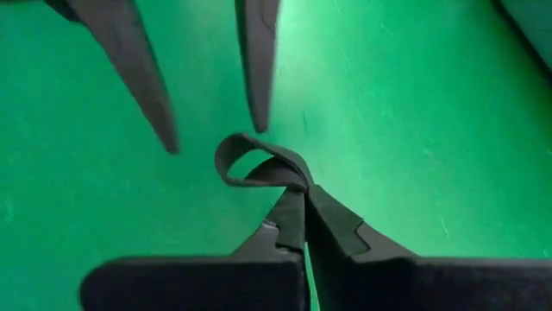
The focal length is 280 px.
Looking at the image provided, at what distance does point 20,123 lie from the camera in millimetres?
214

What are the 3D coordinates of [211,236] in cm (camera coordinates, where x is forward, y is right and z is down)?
(18.2, -4.2, 5.3)

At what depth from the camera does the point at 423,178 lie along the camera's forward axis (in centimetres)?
19.0

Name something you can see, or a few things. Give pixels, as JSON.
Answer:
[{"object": "black rubber band", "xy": [263, 168]}]

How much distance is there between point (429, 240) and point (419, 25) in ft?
0.576

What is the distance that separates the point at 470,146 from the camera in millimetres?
197

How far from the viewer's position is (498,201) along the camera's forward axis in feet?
0.602

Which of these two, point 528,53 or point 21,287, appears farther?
point 528,53

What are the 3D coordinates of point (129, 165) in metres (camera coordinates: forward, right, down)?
(0.200, -0.105, 0.008)

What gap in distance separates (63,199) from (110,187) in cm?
3.3

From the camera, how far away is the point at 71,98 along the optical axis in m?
0.221

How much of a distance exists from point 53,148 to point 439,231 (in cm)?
27.8

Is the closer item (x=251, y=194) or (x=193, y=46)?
(x=251, y=194)

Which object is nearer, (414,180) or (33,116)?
(414,180)

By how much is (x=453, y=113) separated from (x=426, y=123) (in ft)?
0.074

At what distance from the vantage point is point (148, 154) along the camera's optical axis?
0.665ft

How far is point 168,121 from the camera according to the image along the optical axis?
0.107 meters

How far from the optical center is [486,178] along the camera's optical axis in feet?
0.620
